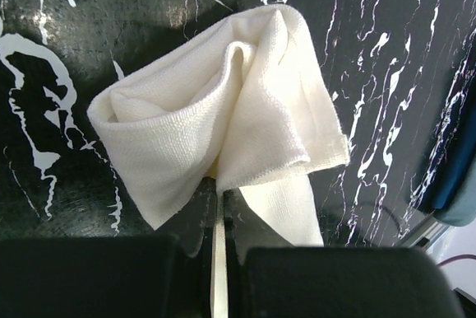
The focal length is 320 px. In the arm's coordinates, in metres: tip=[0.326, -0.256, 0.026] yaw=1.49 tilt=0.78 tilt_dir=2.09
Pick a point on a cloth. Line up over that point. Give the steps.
Cloth: pixel (233, 108)
Spot straight below the gripper: (203, 172)
Offset right in the image ≈ -0.004 m
Offset up in the image ≈ 0.042 m
Image right, in the arm's axes = (cos(yaw), sin(yaw)) = (cos(1.49), sin(1.49)) = (0.081, 0.997)
Image up, in the arm's axes = (-sin(yaw), cos(yaw)) = (-0.997, 0.081)
Move = offset right * image right + offset up * image up = -0.004 * (0.081, 0.997) + 0.042 * (-0.997, 0.081) = (-0.042, -0.001) m
Target = tip + move = (0.326, -0.256) + (-0.042, -0.001) = (0.284, -0.257) m
Distance to move = sqrt((-0.042)^2 + (-0.001)^2) = 0.042 m
Lined up already (within 0.02 m)? 0.042 >= 0.02, so no
